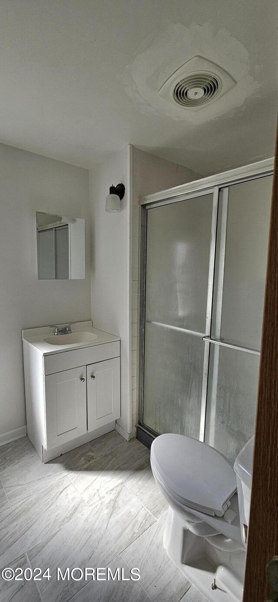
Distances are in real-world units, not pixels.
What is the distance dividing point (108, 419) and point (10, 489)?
78cm

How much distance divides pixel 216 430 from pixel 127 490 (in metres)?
0.70

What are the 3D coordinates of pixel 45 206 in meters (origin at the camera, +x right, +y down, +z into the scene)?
(-0.76, -0.77, 2.15)

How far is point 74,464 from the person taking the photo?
1.91 m

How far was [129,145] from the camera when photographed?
1.88 meters

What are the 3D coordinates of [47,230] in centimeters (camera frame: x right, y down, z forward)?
(-74, -57, 213)

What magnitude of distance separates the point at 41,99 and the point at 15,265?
1.11 m

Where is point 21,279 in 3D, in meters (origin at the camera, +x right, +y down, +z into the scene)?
(-0.93, -0.17, 2.08)

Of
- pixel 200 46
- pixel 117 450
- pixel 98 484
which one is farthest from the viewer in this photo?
pixel 117 450

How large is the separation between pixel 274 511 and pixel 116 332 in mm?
1865

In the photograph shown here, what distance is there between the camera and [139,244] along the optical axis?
2.05 m

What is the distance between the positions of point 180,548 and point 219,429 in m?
0.59

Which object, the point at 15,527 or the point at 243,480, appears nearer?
the point at 243,480

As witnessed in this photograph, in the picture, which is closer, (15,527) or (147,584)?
(147,584)

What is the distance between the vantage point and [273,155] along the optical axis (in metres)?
1.95

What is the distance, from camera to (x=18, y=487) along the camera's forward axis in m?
1.70

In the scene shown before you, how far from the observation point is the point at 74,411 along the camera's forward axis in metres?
1.94

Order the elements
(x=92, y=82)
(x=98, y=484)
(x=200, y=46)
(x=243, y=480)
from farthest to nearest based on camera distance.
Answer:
1. (x=98, y=484)
2. (x=92, y=82)
3. (x=200, y=46)
4. (x=243, y=480)

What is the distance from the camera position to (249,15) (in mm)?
913

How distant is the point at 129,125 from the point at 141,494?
7.56 feet

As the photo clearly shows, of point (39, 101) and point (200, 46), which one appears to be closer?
point (200, 46)

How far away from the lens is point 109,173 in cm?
212

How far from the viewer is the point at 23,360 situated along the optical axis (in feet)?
7.03
